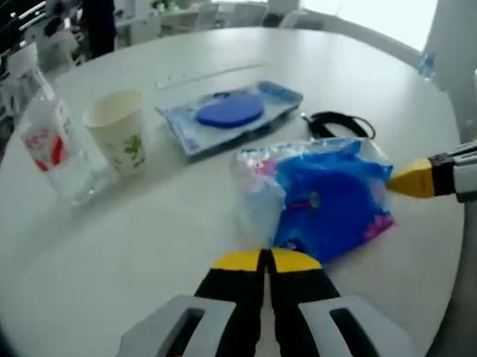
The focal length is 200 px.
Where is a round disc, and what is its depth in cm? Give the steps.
Location: (230, 113)
Edges: (194, 116), (264, 106)
Apparent size = sqrt((264 - 194)^2 + (116 - 106)^2) = 71 px
Actual size: about 10.6 cm
Depth = focal length * actual size / apparent size = 200 * 10.6 / 71 = 29.9 cm
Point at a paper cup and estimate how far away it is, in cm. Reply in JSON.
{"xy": [121, 132], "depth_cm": 15.4}
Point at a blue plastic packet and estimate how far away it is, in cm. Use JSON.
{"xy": [319, 206], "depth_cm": 13.0}
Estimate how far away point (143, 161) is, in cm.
19.8
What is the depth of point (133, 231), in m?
0.154
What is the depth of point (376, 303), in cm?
12.9
